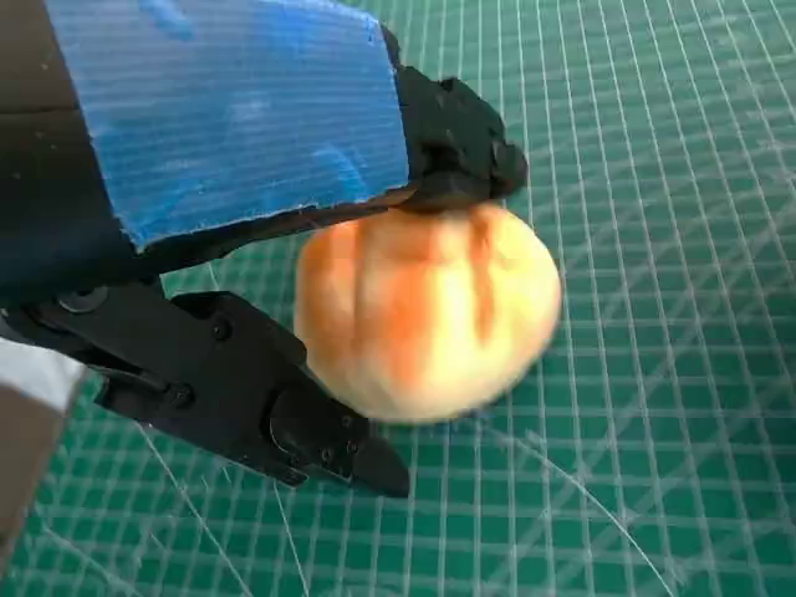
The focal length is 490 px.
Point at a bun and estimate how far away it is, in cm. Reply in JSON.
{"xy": [425, 312], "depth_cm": 12.4}
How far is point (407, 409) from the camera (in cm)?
13.2
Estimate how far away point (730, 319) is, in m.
0.15
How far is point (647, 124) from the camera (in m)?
0.19
